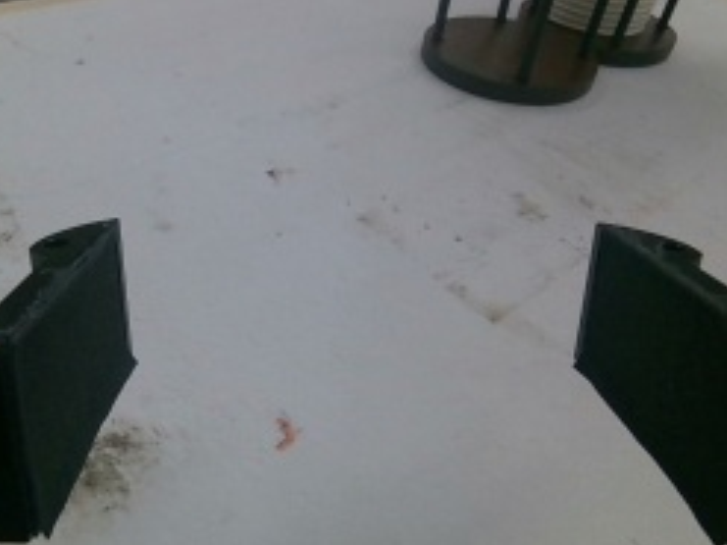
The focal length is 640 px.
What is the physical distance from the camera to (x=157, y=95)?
0.331 metres

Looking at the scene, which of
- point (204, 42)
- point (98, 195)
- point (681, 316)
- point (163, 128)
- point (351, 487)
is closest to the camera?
point (681, 316)

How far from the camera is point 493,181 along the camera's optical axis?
31.1 centimetres

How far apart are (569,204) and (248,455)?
0.194 m

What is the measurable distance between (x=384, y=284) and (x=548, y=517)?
9.9 cm

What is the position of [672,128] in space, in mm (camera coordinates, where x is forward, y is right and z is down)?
(378, 173, -82)

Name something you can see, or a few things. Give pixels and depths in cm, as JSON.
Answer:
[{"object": "holder", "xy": [510, 57], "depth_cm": 39.5}]

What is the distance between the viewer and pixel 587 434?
20.9 centimetres

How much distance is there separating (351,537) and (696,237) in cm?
21.5

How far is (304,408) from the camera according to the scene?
0.656 ft

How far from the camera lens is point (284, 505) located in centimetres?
17.5

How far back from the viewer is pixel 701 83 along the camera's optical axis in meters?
0.431

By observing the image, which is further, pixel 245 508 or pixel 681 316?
pixel 245 508

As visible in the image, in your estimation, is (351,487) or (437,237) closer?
(351,487)

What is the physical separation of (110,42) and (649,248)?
0.366 metres

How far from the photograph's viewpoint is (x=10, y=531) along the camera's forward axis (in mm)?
70

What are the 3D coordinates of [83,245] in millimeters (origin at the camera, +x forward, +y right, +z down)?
(88, -40, -4)

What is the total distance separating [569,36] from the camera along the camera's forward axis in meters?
0.434
